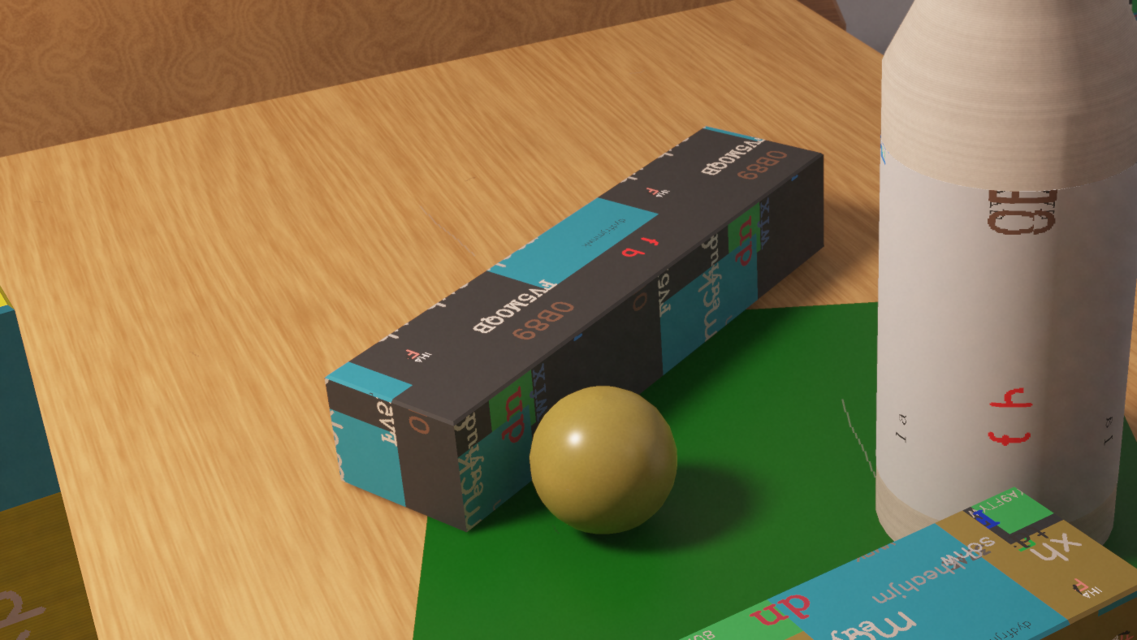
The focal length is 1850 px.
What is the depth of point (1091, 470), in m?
0.464
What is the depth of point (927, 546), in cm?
43.1
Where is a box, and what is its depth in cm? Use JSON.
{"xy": [572, 321], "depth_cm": 53.2}
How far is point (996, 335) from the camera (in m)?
0.440
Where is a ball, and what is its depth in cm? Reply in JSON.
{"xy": [603, 460], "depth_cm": 47.9}
